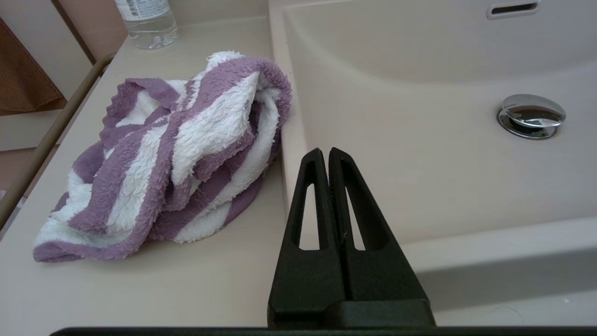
[request] Depth to the cream basin @ <419, 154>, please. I need it in m. Round it.
[reply] around 0.32 m
[request] Does the spot at pixel <546, 120> or the spot at pixel <213, 223> sit farther from the camera?
[reply] the spot at pixel <546, 120>
[request] How far away does the spot at pixel <154, 136> sit from the point where this was shot? I need it in m. Round it.
[reply] around 0.17 m
